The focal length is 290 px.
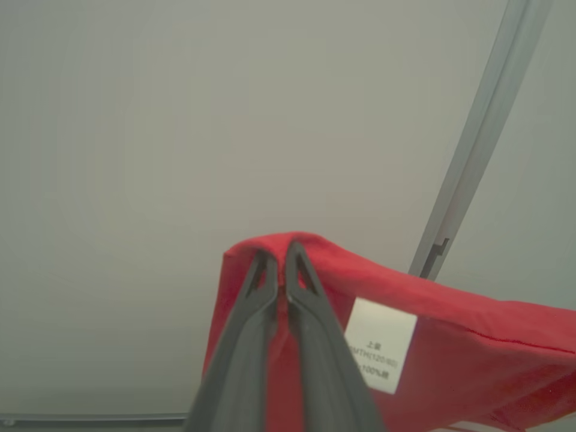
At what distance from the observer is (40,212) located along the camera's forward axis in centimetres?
32.4

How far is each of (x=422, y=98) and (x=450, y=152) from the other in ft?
0.28

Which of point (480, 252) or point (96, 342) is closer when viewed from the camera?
point (96, 342)

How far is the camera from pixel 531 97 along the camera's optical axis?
37.8 centimetres

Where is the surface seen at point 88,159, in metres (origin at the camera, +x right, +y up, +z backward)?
(-0.210, 0.059, -0.308)

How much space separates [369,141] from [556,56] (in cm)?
25.8

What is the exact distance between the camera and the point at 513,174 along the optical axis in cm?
42.0

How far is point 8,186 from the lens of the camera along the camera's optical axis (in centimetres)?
30.8

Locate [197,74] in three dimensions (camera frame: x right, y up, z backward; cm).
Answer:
(-9.1, 14.2, -30.0)

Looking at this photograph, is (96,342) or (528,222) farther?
(528,222)

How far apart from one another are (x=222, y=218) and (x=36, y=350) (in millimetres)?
342

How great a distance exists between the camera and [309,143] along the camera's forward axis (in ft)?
1.17

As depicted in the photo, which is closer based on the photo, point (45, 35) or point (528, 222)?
point (45, 35)

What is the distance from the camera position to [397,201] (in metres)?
0.41

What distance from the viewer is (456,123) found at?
1.236 ft

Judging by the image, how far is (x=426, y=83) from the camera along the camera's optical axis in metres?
0.35

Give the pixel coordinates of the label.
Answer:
[380, 345]

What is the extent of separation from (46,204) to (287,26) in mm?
324
